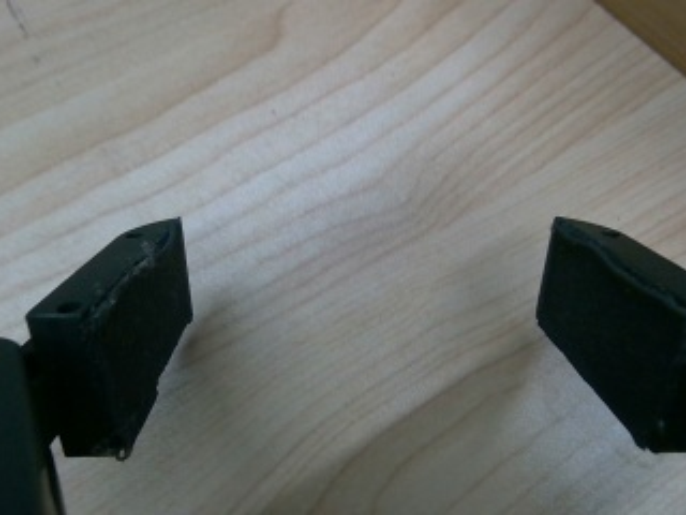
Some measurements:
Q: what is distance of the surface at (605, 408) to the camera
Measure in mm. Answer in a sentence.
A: From the lens, the surface at (605, 408) is about 100 millimeters away.
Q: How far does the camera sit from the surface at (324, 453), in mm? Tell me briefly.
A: The surface at (324, 453) is at a depth of 95 millimeters.
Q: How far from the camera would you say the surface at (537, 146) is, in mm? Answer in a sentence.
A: The camera is separated from the surface at (537, 146) by 124 millimeters.
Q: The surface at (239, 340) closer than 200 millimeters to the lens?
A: yes
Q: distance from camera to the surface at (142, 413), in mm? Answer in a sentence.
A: From the look of it, the surface at (142, 413) is 73 millimeters from the camera.
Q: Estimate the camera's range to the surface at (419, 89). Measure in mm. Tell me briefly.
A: The scene depth at the surface at (419, 89) is 130 millimeters.
